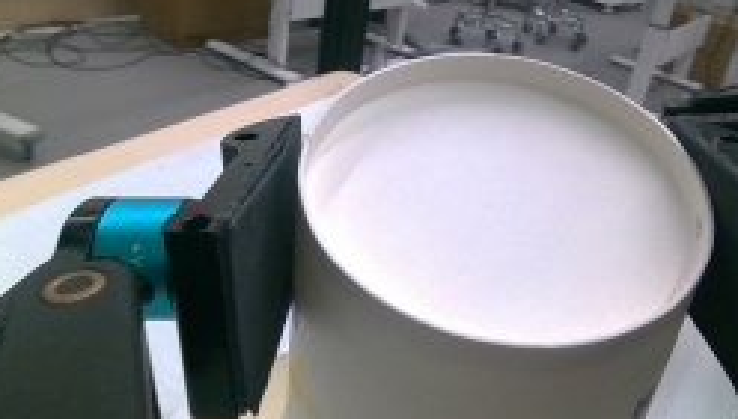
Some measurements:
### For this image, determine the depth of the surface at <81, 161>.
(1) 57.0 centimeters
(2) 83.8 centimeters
1

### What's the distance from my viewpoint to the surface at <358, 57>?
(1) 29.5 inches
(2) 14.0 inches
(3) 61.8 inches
3

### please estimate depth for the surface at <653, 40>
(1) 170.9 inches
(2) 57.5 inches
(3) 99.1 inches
3

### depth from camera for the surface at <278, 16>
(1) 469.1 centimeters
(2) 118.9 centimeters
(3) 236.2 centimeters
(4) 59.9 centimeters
3

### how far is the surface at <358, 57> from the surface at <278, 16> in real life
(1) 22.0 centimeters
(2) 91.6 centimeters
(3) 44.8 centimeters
2

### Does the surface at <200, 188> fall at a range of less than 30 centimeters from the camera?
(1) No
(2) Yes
1

